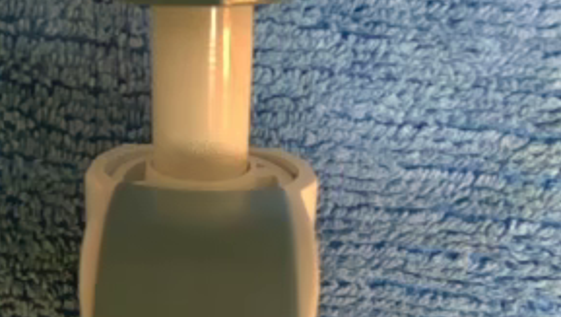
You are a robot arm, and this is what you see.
Q: Depth check: which is nearer the camera, the spot at pixel (521, 265) or the pipette at (198, 312)?
A: the pipette at (198, 312)
Q: does the spot at pixel (513, 115) sit further than 6 inches away from the lens
A: no
Q: Camera distance of the spot at pixel (387, 88)?
A: 4.3 inches
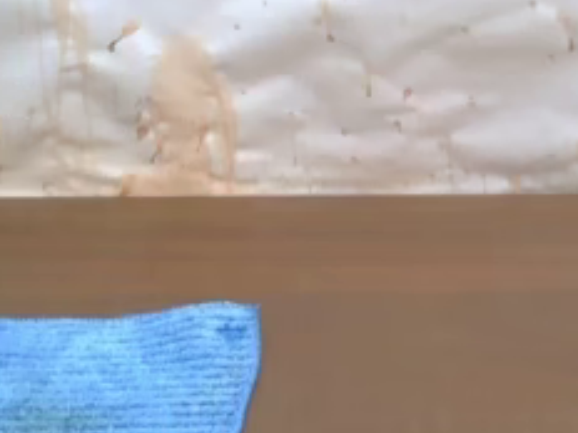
Q: Depth check: which is nearer the camera, the spot at pixel (392, 212) or the spot at pixel (307, 416)?
A: the spot at pixel (307, 416)
Q: does the spot at pixel (260, 197) sit further than 10 inches away from the lens
A: yes
Q: Camera distance of the spot at pixel (150, 324)?
A: 18.0 inches
